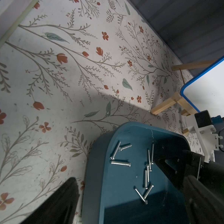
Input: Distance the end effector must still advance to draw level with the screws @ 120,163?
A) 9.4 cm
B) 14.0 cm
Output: A)
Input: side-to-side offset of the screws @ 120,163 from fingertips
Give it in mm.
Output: left by 16 mm
